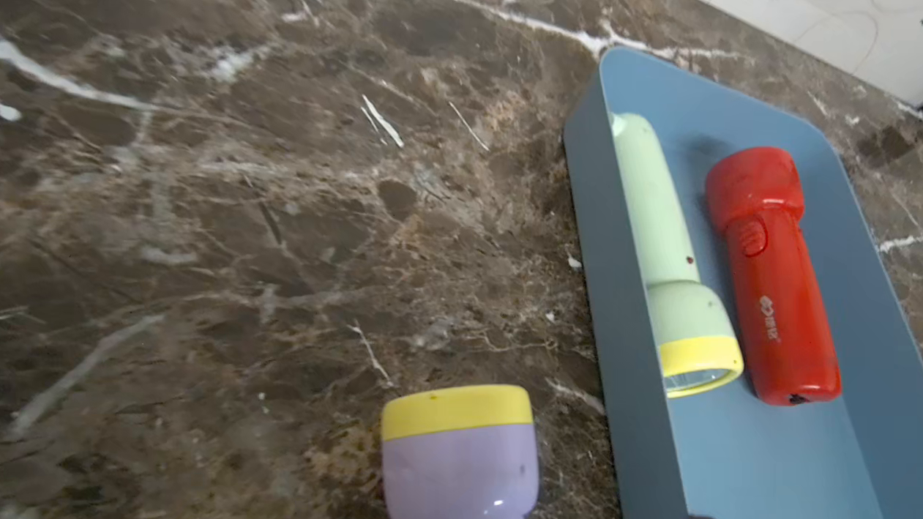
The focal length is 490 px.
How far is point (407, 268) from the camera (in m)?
0.190
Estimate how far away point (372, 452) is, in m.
0.160
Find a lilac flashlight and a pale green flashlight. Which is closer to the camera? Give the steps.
Lilac flashlight: at (459, 435), depth ≈ 12.9 cm
Pale green flashlight: at (697, 347), depth ≈ 17.8 cm
Depths: 12.9 < 17.8
Closer: lilac flashlight
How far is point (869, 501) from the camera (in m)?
0.250
